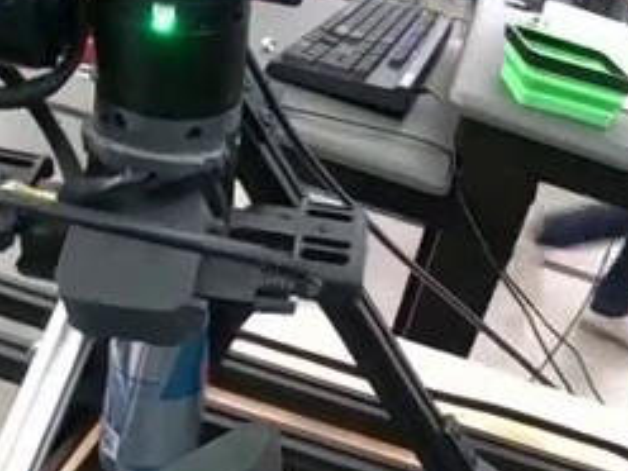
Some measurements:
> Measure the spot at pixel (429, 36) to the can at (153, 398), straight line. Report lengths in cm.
Just about 79.9 centimeters.
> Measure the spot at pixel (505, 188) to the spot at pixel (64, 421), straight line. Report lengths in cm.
Just about 47.2 centimeters.
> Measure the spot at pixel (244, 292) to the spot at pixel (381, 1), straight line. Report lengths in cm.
Just about 97.4 centimeters.
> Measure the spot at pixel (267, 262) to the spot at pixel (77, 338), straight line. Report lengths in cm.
Just about 15.0 centimeters.
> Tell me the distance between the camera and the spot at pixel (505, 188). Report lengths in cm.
I'd estimate 79.3 centimeters.
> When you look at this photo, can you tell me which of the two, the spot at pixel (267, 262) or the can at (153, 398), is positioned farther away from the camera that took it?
The can at (153, 398) lies farther out.
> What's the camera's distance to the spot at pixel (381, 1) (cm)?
Depth: 124.3 centimeters.
